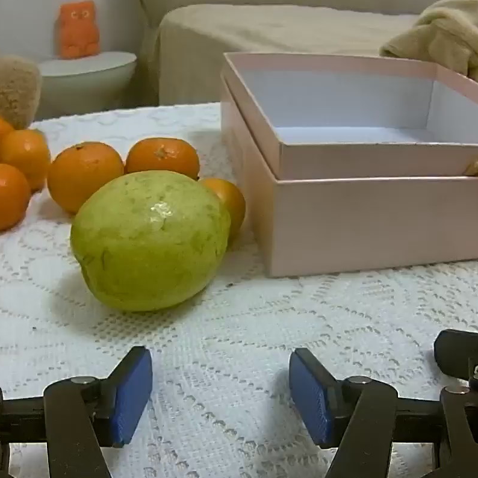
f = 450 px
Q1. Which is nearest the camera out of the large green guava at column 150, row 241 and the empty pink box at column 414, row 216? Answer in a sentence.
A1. The large green guava is the nearer one.

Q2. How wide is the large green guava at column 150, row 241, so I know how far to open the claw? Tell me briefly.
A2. Approximately 6.9cm.

